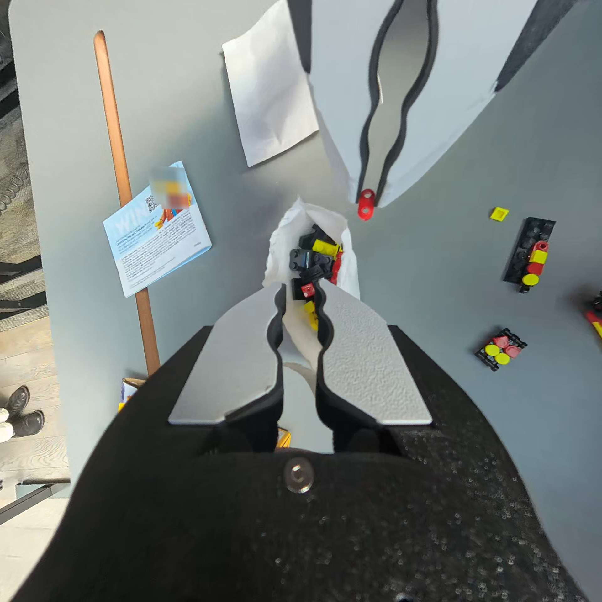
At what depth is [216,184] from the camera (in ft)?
0.87

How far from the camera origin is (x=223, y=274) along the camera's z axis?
26.1 cm

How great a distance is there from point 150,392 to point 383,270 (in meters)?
0.19

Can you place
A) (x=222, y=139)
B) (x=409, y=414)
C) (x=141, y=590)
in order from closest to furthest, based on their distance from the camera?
(x=141, y=590)
(x=409, y=414)
(x=222, y=139)

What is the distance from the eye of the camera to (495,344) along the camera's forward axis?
181 mm

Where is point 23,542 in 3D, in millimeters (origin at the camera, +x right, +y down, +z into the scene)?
(-1612, 1399, 1465)

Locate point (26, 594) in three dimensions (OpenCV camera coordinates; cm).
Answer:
(-4.3, 4.6, 4.0)

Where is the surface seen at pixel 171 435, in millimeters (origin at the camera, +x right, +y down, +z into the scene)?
(-31, 32, 61)

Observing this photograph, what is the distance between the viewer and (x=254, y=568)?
0.04m

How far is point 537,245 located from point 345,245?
144 millimetres

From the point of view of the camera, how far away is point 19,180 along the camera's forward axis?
1.54 m

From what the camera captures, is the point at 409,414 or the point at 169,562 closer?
the point at 169,562

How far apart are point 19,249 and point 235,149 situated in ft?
6.79

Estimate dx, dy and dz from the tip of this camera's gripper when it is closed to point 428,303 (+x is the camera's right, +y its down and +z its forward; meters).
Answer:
(0.103, 0.011, 0.059)

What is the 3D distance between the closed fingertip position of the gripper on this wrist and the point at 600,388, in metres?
0.21

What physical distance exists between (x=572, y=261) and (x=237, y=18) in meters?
0.38

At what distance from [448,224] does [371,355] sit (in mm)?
169

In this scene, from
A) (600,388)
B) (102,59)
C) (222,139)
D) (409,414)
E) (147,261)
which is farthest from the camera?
(102,59)

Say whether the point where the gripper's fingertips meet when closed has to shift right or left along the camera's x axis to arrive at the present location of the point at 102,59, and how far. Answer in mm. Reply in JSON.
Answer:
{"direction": "left", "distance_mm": 252}

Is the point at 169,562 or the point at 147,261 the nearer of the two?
the point at 169,562

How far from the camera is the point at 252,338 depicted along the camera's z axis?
0.09 metres

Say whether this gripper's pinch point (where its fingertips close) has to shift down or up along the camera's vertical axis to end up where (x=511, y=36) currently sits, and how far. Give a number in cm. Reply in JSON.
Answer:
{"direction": "up", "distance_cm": 6.8}

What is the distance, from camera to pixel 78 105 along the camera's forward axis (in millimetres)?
332

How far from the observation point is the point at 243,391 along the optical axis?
71mm

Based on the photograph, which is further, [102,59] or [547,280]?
[102,59]

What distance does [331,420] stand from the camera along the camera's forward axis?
7.3 cm
